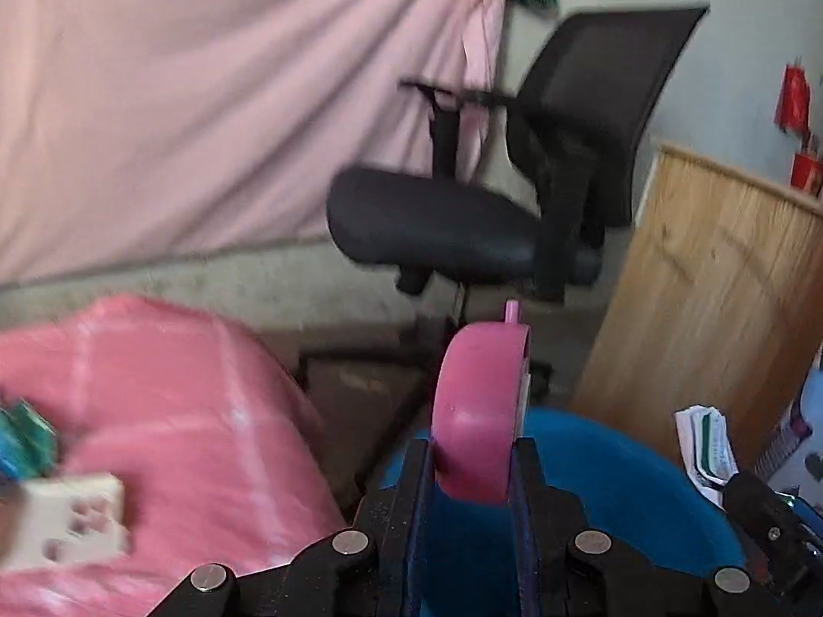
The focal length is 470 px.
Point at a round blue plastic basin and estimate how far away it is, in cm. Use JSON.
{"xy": [660, 474], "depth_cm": 36.4}
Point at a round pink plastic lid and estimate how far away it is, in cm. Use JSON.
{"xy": [479, 411], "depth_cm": 11.4}
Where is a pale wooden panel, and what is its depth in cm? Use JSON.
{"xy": [714, 294], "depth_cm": 59.9}
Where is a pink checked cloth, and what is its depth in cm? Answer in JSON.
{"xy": [175, 399], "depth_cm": 23.5}
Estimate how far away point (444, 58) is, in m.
1.03
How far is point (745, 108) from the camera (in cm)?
175.1
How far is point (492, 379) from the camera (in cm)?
11.6
